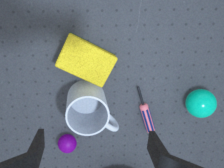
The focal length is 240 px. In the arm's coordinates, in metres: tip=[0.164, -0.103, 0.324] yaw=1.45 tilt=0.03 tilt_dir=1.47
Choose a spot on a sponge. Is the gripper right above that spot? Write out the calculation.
Sponge: at (86, 60)
Where the gripper would land: (85, 57)
Error right in the picture ~ 0.001 m
Error up in the picture ~ -0.006 m
Picture right, in the arm's axes = (cos(yaw), sin(yaw)) = (cos(1.45), sin(1.45)) = (0.121, 0.993)
Picture up, in the arm's axes = (-sin(yaw), cos(yaw)) = (-0.993, 0.121)
Move = error right * picture right + error up * picture up = 0.001 * (0.121, 0.993) + (-0.006) * (-0.993, 0.121) = (0.006, 0.000) m
Goal = tip + move = (0.164, -0.103) + (0.006, 0.000) = (0.170, -0.103) m
Length of the move = sqrt(0.006**2 + 0.000**2) = 0.006 m
Lined up (within 0.02 m)? 0.006 < 0.02, so yes
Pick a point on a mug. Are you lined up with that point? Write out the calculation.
Mug: at (88, 109)
Where the gripper would land: (85, 57)
Error right in the picture ~ 0.009 m
Error up in the picture ~ -0.116 m
Picture right, in the arm's axes = (cos(yaw), sin(yaw)) = (cos(1.45), sin(1.45)) = (0.121, 0.993)
Picture up, in the arm's axes = (-sin(yaw), cos(yaw)) = (-0.993, 0.121)
Move = error right * picture right + error up * picture up = 0.009 * (0.121, 0.993) + (-0.116) * (-0.993, 0.121) = (0.116, -0.005) m
Goal = tip + move = (0.164, -0.103) + (0.116, -0.005) = (0.280, -0.108) m
Length of the move = sqrt(0.116**2 + (-0.005)**2) = 0.116 m
Lined up (within 0.02 m)? 0.116 >= 0.02, so no
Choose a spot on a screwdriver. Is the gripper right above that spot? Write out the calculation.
Screwdriver: at (146, 114)
Where the gripper would land: (85, 57)
Error right in the picture ~ 0.127 m
Error up in the picture ~ -0.119 m
Picture right, in the arm's axes = (cos(yaw), sin(yaw)) = (cos(1.45), sin(1.45)) = (0.121, 0.993)
Picture up, in the arm's axes = (-sin(yaw), cos(yaw)) = (-0.993, 0.121)
Move = error right * picture right + error up * picture up = 0.127 * (0.121, 0.993) + (-0.119) * (-0.993, 0.121) = (0.134, 0.112) m
Goal = tip + move = (0.164, -0.103) + (0.134, 0.112) = (0.298, 0.009) m
Length of the move = sqrt(0.134**2 + 0.112**2) = 0.175 m
Lined up (within 0.02 m)? 0.175 >= 0.02, so no
